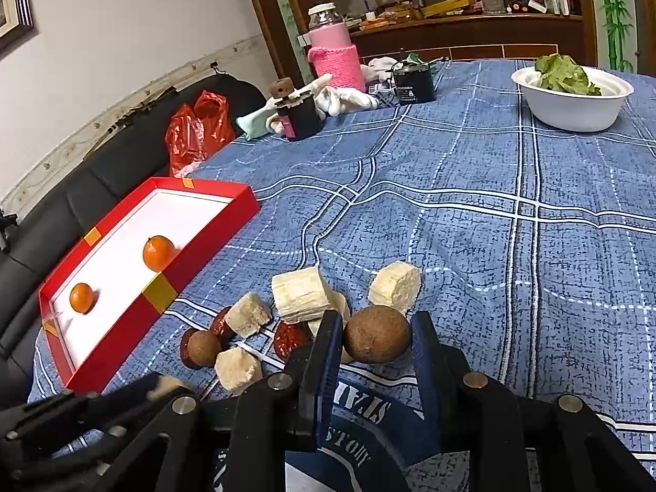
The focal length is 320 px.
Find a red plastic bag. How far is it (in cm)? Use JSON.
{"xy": [196, 131], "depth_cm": 85.3}
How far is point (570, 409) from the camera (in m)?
0.062
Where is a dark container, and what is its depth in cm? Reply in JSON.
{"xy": [298, 114], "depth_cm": 41.9}
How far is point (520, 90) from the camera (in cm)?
40.8
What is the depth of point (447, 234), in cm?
21.1
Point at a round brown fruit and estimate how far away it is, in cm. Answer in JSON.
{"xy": [375, 333], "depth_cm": 11.4}
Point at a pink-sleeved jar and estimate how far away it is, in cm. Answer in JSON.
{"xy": [331, 54], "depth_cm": 46.9}
